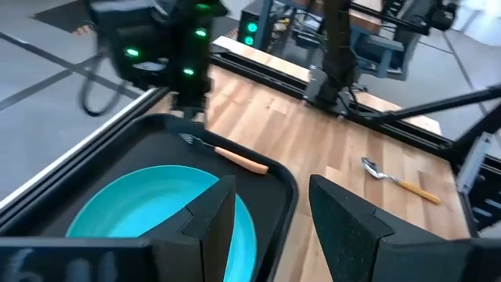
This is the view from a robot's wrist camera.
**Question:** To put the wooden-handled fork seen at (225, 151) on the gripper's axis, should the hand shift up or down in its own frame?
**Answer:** down

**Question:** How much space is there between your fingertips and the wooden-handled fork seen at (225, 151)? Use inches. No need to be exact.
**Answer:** 16

